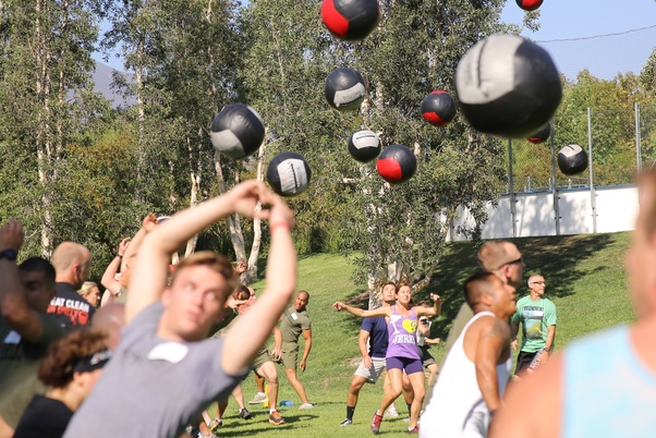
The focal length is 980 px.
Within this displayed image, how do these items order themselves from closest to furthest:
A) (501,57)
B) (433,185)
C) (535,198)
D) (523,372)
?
(501,57), (523,372), (433,185), (535,198)

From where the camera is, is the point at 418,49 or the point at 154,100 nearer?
the point at 418,49

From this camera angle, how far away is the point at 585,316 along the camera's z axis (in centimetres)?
2419

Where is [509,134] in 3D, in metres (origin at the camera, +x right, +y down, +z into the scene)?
(1.31, -0.61, 6.96)

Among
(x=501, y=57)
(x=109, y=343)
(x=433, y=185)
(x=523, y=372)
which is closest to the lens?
(x=109, y=343)

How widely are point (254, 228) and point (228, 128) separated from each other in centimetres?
2974

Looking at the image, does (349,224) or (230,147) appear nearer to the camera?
(230,147)

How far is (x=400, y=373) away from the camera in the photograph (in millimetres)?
13455

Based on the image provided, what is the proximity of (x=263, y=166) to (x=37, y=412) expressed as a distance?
1216 inches

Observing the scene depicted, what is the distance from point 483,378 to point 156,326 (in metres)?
2.80

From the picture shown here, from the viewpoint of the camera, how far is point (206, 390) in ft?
10.6

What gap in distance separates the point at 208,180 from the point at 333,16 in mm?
29174

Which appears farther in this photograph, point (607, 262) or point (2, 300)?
point (607, 262)

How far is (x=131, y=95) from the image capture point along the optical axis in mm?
38233

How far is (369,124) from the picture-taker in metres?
26.2

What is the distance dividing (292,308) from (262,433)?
3.49m

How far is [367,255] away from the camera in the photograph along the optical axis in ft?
87.4

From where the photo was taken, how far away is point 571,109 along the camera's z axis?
34522 mm

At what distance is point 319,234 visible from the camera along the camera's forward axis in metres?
47.9

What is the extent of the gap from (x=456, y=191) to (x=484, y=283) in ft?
68.0

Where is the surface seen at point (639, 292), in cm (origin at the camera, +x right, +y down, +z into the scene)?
(56, 13, 173)

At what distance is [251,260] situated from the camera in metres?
38.2

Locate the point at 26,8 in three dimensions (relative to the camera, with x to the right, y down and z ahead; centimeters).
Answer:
(-1008, -709, 3359)
